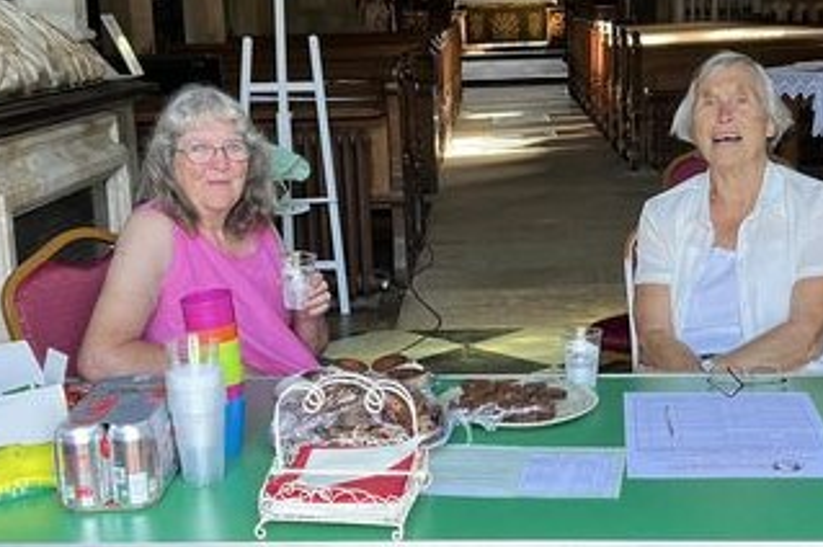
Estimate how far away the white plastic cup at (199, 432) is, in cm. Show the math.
Edges: (196, 362), (195, 485)
True span ≈ 15.6 cm
Apparent span = sqrt((196 - 195)^2 + (485 - 362)^2) = 123 px
Focal length ≈ 1380 px
Depth = focal length * true span / apparent span = 1380 * 15.6 / 123 = 175.0 cm
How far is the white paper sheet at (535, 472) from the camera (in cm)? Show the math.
Edges: (428, 471), (624, 474)
True span ≈ 25.1 cm
Apparent span = sqrt((624 - 428)^2 + (474 - 471)^2) = 196 px
Depth = focal length * true span / apparent span = 1380 * 25.1 / 196 = 176.7 cm
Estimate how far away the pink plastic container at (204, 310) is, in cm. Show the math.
Edges: (180, 309), (235, 310)
True span ≈ 7.3 cm
Apparent span = sqrt((235 - 180)^2 + (310 - 309)^2) = 55 px
Depth = focal length * true span / apparent span = 1380 * 7.3 / 55 = 183.2 cm
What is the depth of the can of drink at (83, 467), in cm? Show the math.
Edges: (81, 423), (87, 512)
True span ≈ 10.9 cm
Apparent span = sqrt((87 - 81)^2 + (512 - 423)^2) = 89 px
Depth = focal length * true span / apparent span = 1380 * 10.9 / 89 = 169.0 cm
